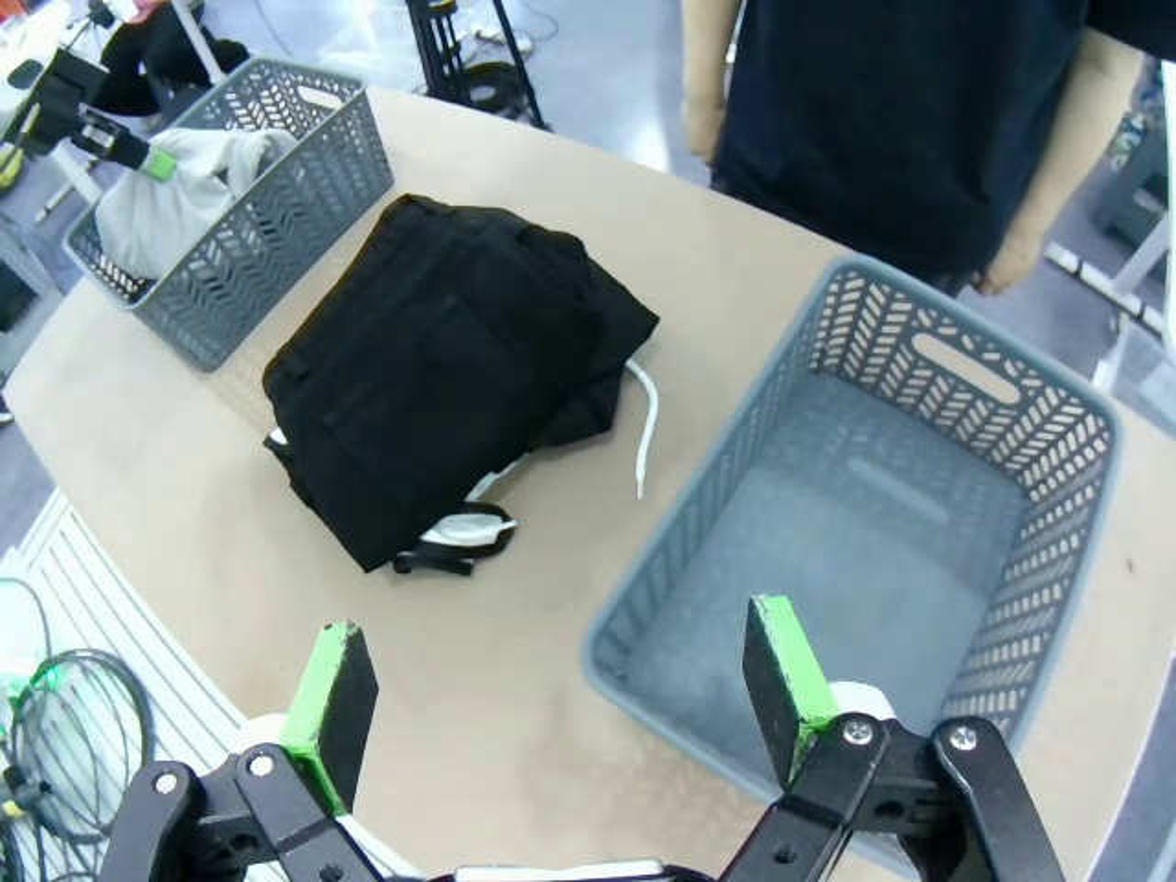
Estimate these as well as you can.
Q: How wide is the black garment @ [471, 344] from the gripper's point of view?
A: 25.9 centimeters
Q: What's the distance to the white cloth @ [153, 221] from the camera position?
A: 49.0 centimeters
